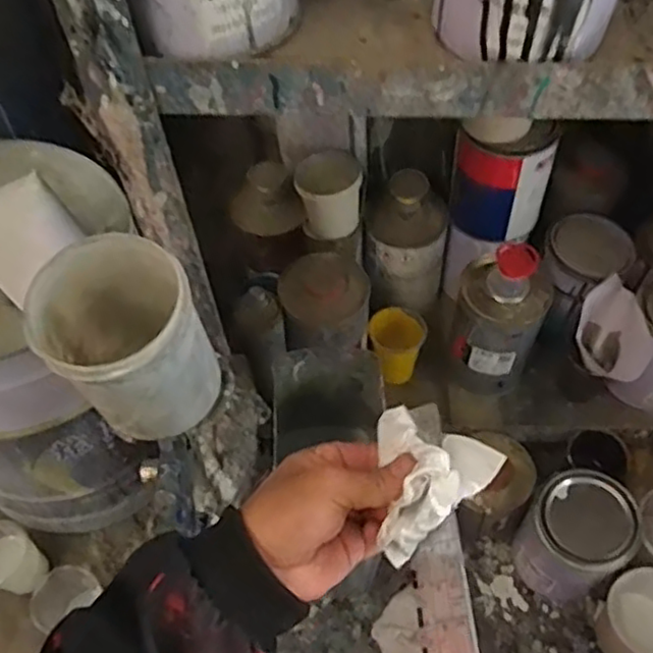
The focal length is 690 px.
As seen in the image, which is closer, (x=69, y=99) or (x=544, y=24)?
(x=544, y=24)

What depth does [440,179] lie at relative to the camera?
2.800 feet

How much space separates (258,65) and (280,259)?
42.7cm

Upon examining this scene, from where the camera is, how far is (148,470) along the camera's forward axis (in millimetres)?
522

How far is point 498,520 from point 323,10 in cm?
53.1

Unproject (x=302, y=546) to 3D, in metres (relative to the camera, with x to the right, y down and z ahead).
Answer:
(-0.012, 0.117, 0.354)

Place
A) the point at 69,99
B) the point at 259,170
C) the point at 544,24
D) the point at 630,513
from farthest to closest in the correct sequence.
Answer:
the point at 259,170 → the point at 630,513 → the point at 69,99 → the point at 544,24

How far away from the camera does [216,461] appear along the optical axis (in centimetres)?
67.5

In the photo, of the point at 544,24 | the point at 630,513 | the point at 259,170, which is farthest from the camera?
the point at 259,170

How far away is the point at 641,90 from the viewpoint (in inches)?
16.68

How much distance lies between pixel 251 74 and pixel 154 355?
175 mm

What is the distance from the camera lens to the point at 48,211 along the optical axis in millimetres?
550

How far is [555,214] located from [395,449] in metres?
0.549

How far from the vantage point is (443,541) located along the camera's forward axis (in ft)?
1.184

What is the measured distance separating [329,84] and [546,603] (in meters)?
0.611

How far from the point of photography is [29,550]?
74.0cm

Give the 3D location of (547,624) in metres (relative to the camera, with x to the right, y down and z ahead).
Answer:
(0.250, 0.337, 0.739)

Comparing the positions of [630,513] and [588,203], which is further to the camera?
[588,203]

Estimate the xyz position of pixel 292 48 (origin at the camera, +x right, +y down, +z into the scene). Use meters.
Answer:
(-0.019, -0.164, 0.437)

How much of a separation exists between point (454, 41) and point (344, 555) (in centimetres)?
31.2

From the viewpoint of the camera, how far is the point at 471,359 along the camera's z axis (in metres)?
0.792

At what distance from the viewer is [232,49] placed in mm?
427

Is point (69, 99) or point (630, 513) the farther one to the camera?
point (630, 513)
